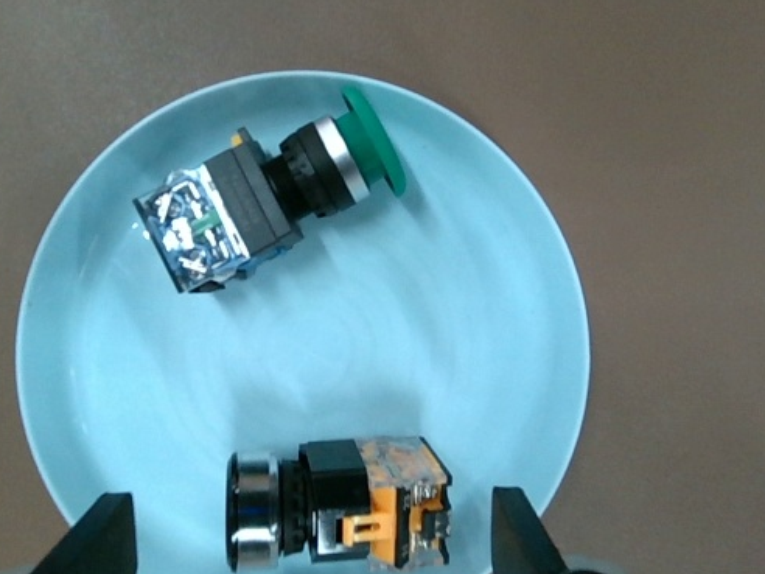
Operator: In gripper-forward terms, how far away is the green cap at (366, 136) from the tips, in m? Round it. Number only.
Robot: 0.03
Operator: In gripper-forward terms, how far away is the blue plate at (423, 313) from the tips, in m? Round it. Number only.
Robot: 0.05
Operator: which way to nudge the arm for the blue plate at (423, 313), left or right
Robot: right
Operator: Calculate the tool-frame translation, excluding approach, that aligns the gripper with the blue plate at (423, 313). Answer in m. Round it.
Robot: right: 0.03 and up: 0.04
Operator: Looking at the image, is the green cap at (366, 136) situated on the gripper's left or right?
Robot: right
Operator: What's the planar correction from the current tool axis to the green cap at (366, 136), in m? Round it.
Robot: right: 0.01 and up: 0.10
